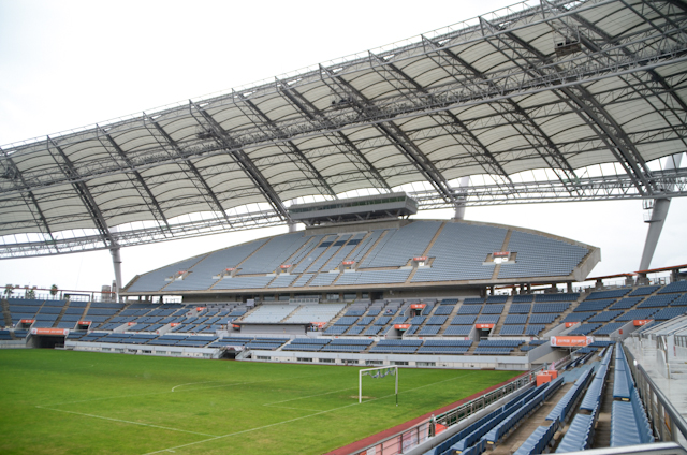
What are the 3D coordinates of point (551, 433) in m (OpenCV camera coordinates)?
(4.60, 4.55, 10.77)

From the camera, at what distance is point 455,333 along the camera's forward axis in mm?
42312

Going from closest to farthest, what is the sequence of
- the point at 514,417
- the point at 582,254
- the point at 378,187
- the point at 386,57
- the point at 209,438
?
the point at 514,417
the point at 209,438
the point at 386,57
the point at 582,254
the point at 378,187

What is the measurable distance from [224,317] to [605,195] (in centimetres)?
4298

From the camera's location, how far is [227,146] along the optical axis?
144ft

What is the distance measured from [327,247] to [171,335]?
21.6 m

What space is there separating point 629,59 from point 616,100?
874 cm

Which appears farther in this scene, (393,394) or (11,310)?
(11,310)

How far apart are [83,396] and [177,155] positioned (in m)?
25.1

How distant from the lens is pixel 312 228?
6688 cm

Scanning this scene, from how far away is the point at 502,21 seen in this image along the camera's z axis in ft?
93.4

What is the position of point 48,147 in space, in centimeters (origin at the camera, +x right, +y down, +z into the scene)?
(-2721, -738, 4497)

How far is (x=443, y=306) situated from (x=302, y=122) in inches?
897

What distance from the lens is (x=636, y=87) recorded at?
1335 inches

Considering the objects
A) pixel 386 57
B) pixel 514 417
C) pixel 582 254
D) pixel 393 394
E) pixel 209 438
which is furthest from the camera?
pixel 582 254

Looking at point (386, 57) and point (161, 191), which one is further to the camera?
point (161, 191)

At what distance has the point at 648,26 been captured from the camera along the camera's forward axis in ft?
94.0

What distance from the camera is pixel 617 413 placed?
397 inches

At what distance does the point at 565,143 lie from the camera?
42.2 meters

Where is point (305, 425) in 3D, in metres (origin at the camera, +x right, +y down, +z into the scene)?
(-1.47, 7.65, 18.81)

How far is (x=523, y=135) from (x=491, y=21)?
52.7 feet

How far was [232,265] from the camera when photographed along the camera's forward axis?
66.9 m
